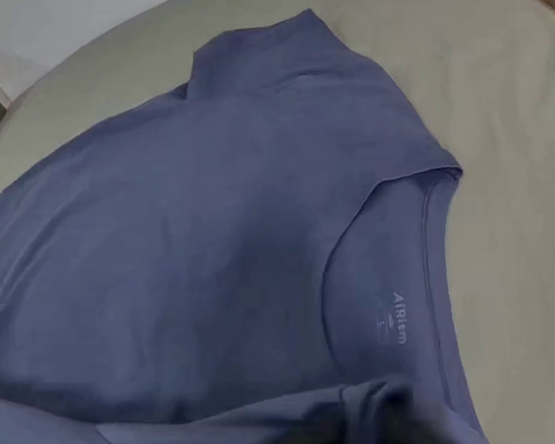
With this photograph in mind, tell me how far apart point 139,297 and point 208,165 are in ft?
0.37

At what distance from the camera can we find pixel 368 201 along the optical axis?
0.663 ft

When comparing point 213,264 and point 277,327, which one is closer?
point 277,327

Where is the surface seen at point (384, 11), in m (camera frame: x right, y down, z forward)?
(0.120, -0.280, 0.367)

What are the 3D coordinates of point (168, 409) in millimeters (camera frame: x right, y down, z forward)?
(-75, 113, 183)

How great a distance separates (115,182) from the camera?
30.7 centimetres

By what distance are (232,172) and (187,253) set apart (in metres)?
0.07

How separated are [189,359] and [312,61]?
279 millimetres

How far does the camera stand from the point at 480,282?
6.04 inches

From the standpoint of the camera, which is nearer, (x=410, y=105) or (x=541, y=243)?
(x=541, y=243)

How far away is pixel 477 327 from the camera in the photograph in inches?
5.56

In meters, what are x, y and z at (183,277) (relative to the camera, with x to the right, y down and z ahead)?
(-0.066, 0.036, 0.226)

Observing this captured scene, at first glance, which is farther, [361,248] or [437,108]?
[437,108]

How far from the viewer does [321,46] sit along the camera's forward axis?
0.32m

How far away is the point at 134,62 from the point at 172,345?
1.646 ft

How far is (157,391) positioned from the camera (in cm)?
19.1

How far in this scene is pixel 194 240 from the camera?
238 mm

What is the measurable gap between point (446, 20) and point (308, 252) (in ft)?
1.13

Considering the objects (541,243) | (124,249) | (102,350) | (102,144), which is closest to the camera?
(541,243)

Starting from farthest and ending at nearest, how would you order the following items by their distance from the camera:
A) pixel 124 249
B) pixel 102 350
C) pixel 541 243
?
pixel 124 249, pixel 102 350, pixel 541 243

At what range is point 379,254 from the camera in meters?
0.18

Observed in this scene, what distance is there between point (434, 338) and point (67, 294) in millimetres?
286

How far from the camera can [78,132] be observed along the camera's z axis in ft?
1.40
